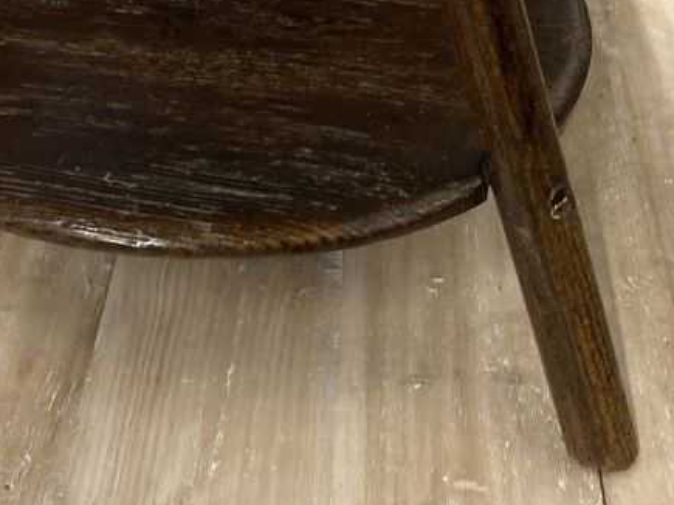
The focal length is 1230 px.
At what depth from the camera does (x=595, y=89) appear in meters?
0.80

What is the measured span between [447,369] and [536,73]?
20 cm

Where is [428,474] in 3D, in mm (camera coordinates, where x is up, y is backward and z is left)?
(-104, -590, -43)

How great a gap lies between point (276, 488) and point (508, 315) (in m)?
0.16

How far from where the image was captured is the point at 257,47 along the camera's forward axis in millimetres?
635

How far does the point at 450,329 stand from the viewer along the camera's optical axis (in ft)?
2.16

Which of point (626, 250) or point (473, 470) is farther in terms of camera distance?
point (626, 250)

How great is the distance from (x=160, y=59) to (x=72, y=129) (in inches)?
2.8

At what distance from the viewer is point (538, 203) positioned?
1.65ft

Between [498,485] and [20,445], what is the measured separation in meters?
0.23

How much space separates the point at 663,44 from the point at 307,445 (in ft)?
1.34

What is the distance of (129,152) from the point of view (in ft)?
1.85

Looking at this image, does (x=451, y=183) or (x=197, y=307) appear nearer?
(x=451, y=183)

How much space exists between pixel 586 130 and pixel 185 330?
11.4 inches

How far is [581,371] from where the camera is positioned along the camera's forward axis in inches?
21.7

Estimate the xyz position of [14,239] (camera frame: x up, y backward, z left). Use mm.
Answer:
(8, -700, 182)

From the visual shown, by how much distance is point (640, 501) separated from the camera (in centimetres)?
58

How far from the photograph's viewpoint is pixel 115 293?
67 centimetres

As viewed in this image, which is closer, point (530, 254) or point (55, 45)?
point (530, 254)

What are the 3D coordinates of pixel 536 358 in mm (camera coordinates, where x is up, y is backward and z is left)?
(-54, -644, -103)

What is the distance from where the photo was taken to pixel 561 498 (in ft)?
1.91
